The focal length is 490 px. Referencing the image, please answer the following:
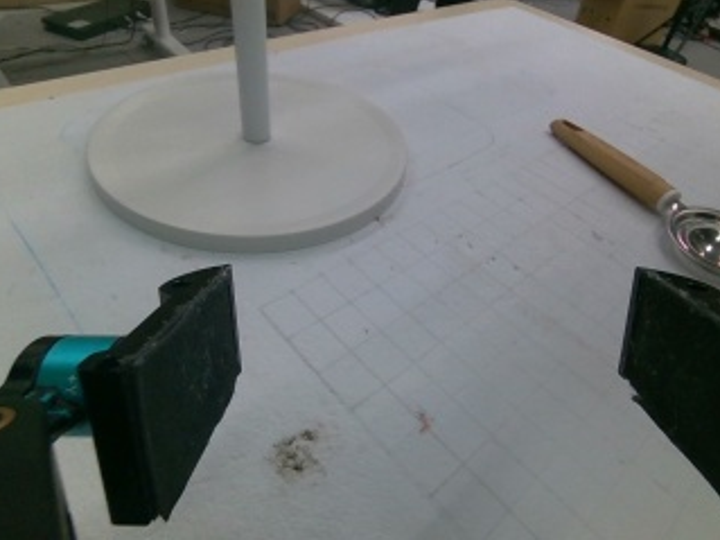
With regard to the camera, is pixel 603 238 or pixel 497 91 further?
pixel 497 91

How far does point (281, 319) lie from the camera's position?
24.3 cm

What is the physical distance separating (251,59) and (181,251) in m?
0.123

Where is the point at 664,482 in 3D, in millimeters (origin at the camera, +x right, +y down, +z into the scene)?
(129, 90, 200)

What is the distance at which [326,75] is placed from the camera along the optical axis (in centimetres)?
44.6

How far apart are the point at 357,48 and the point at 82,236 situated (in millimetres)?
343

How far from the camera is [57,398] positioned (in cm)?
7.1

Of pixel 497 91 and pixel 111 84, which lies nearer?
pixel 111 84

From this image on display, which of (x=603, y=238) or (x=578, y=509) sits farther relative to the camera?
(x=603, y=238)

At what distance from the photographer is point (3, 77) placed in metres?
1.507

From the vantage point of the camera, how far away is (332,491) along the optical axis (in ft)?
0.612

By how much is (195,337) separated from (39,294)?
202 mm

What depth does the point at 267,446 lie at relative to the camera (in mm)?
197

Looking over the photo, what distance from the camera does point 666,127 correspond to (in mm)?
447

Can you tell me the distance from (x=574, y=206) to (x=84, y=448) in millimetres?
316

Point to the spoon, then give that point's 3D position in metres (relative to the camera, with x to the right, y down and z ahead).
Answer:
[691,224], at (0.223, -0.030, 0.318)

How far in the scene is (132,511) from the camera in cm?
6.8

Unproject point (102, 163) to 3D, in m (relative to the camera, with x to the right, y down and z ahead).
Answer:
(-0.155, -0.064, 0.302)
